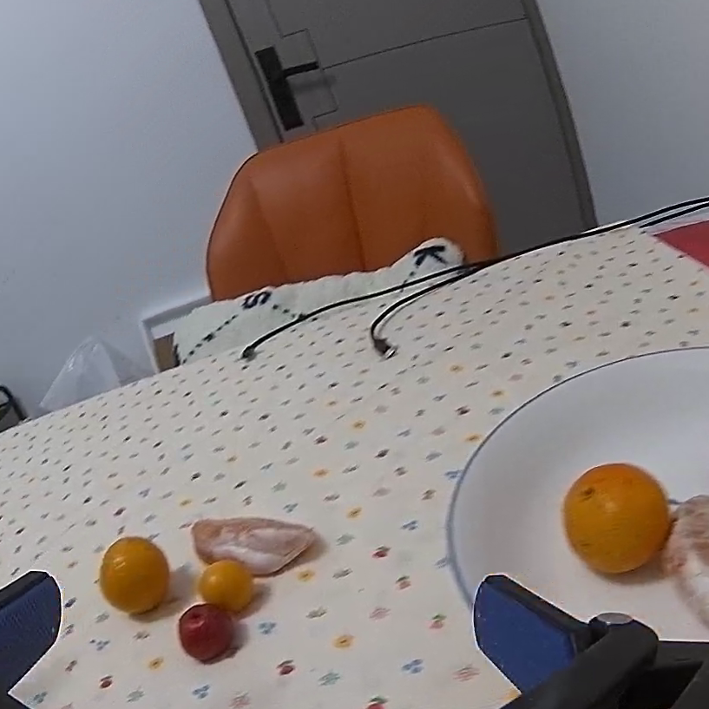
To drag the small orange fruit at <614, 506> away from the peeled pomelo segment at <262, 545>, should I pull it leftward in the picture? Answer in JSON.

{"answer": "no"}

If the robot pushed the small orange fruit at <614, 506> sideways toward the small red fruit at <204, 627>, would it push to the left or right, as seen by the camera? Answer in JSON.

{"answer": "left"}

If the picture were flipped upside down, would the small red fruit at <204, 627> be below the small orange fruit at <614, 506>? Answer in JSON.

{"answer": "no"}

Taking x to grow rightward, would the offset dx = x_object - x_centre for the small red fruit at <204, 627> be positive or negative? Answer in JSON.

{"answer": "negative"}

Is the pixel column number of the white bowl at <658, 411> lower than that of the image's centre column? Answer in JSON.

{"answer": "no"}

